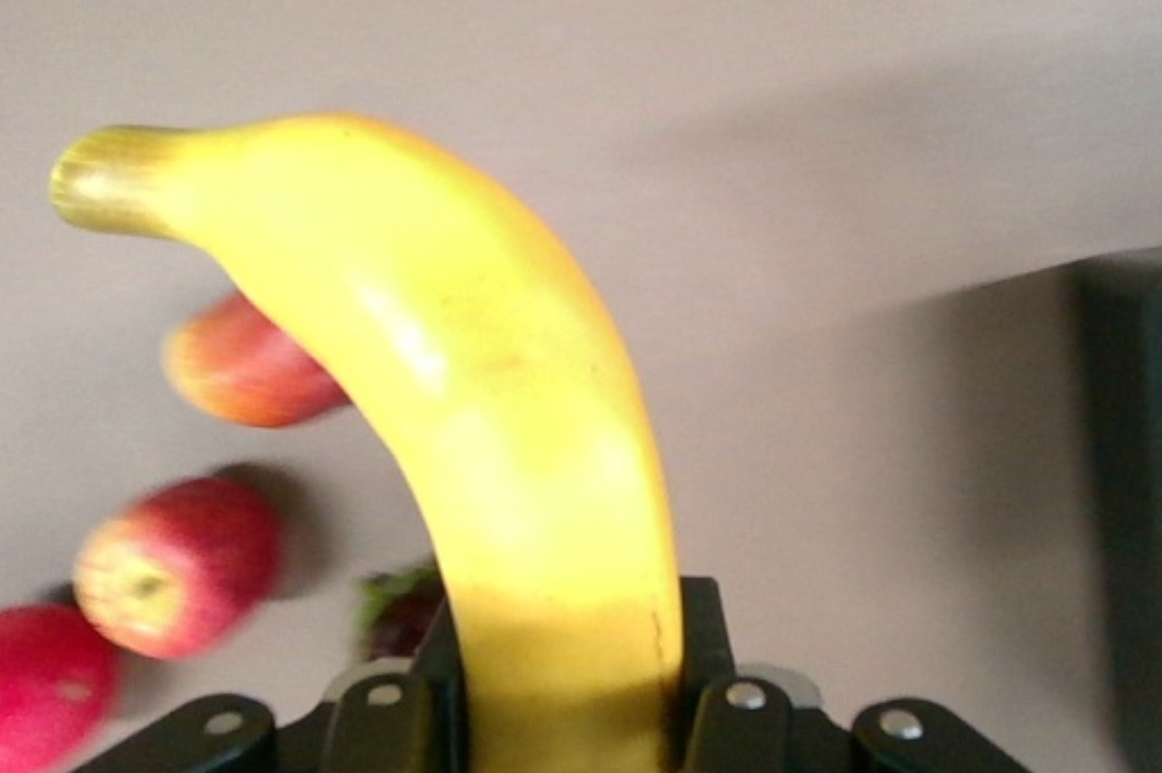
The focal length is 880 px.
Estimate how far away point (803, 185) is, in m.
0.355
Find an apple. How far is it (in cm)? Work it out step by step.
Location: (180, 567)
Endpoints: (125, 508), (239, 622)
Size in the image = √((239 - 125)² + (622 - 508)²) = 161 px
Physical size ≈ 6.6 cm
Distance from the camera = focal length · physical size / size in the image = 880 · 6.6 / 161 = 36.1 cm
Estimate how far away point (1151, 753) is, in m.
0.320
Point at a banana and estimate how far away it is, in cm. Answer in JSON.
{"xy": [453, 317], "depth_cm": 12.7}
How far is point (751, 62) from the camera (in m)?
0.349
